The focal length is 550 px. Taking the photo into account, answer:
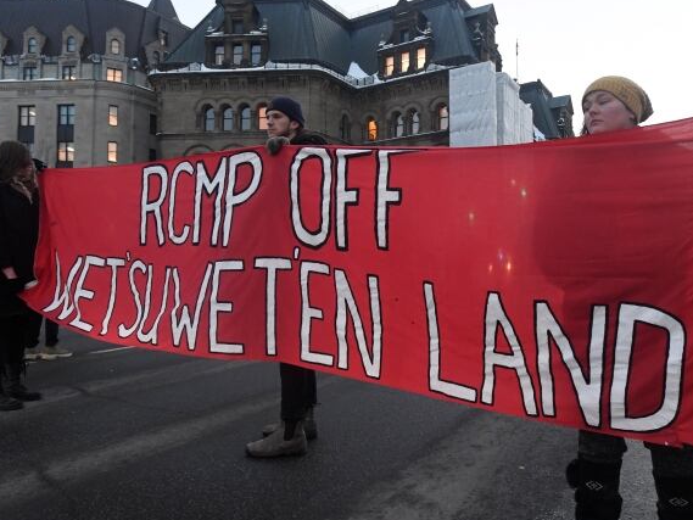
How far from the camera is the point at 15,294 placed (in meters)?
4.98

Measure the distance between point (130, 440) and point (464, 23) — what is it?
39.1 meters

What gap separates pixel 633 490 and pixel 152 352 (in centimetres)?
611

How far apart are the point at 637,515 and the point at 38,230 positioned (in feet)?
17.0

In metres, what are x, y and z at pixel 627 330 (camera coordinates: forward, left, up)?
(2.24, -1.19, -0.30)

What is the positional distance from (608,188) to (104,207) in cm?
401

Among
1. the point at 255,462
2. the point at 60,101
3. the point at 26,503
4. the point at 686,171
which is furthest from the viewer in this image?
the point at 60,101

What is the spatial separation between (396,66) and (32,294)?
120 feet

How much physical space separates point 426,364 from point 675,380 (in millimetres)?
1151

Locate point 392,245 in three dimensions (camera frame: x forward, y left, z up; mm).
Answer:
(3013, -257, 80)

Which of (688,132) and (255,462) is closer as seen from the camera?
(688,132)

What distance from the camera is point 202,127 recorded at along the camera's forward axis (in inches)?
1529

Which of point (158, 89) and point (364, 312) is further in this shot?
point (158, 89)

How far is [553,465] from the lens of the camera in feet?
10.9

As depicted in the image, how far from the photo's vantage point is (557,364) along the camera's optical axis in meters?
2.40

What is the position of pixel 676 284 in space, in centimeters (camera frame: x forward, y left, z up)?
(215, -134, -10)

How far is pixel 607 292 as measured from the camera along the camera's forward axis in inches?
90.4

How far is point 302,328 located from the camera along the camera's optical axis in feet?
10.9

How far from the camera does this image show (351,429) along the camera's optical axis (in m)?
4.09

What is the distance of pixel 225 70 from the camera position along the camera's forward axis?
1506 inches

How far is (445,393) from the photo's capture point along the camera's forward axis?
108 inches

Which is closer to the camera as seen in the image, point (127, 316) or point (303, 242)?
point (303, 242)

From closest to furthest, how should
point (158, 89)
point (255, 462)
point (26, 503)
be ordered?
point (26, 503)
point (255, 462)
point (158, 89)
